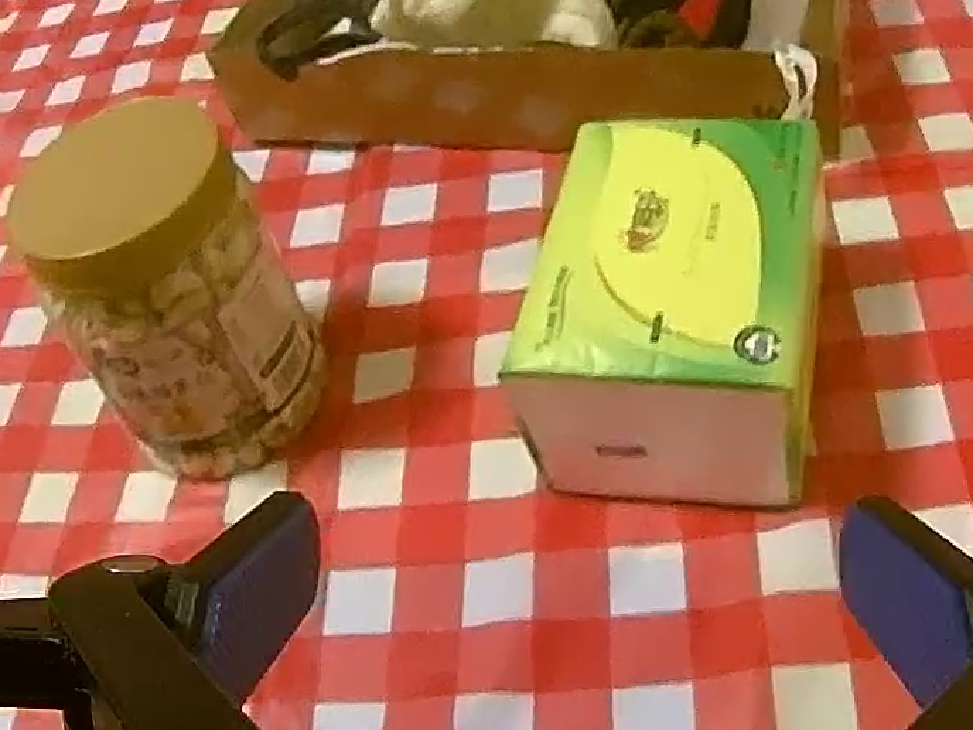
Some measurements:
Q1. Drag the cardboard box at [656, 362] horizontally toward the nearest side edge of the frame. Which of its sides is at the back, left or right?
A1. Left.

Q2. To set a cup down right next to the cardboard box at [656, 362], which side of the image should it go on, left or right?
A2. Right.

